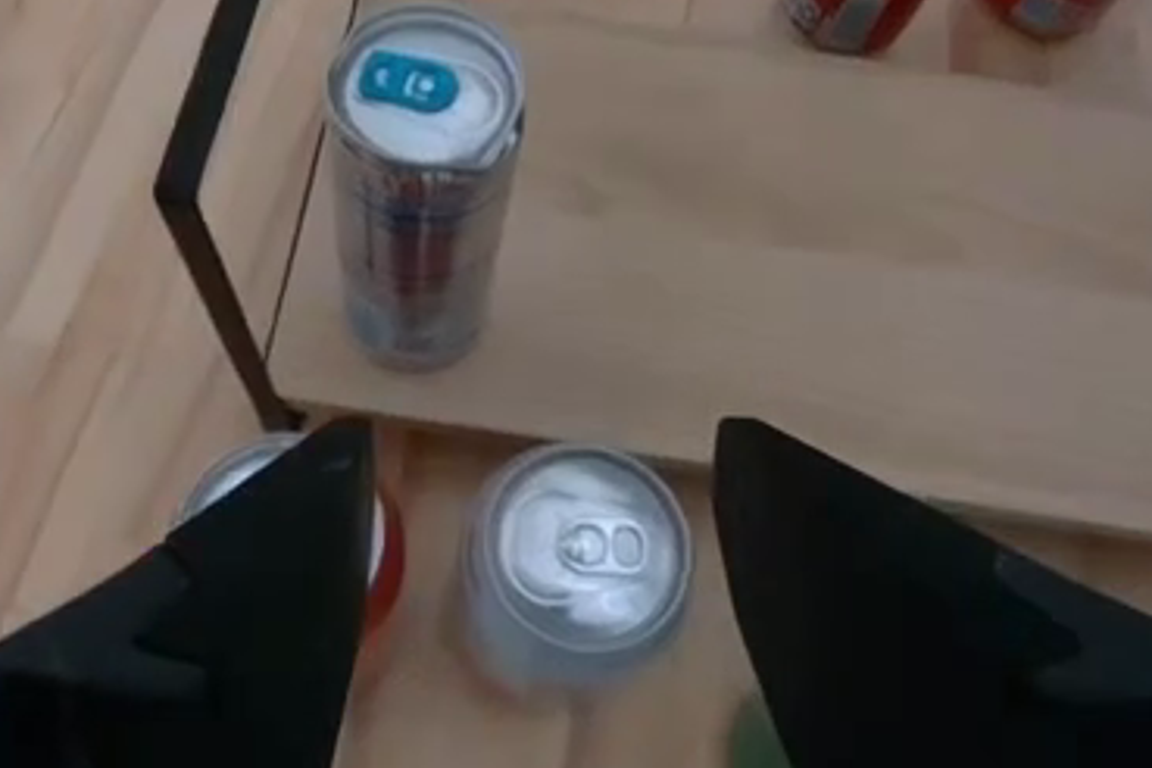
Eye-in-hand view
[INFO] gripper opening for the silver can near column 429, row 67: 4.7 centimeters
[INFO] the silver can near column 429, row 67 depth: 26.4 centimeters
